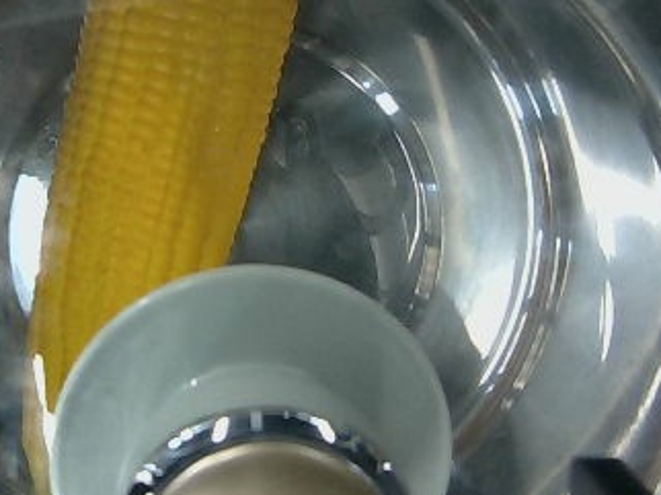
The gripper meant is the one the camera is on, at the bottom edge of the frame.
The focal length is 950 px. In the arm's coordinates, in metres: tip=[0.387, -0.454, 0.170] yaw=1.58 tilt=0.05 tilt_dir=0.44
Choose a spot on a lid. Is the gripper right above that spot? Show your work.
Lid: at (534, 140)
Where the gripper would land: (275, 481)
Gap right in the image ≈ 0.077 m
Gap up in the image ≈ 0.041 m
Image right, in the arm's axes = (cos(yaw), sin(yaw)) = (cos(1.58), sin(1.58)) = (-0.009, 1.000)
Image up, in the arm's axes = (-sin(yaw), cos(yaw)) = (-1.000, -0.009)
Move = gap right * image right + gap up * image up = 0.077 * (-0.009, 1.000) + 0.041 * (-1.000, -0.009) = (-0.042, 0.077) m
Target = tip + move = (0.387, -0.454) + (-0.042, 0.077) = (0.345, -0.377) m
Length of the move = sqrt((-0.042)^2 + 0.077^2) = 0.088 m
Lined up (within 0.02 m)? 0.088 >= 0.02, so no
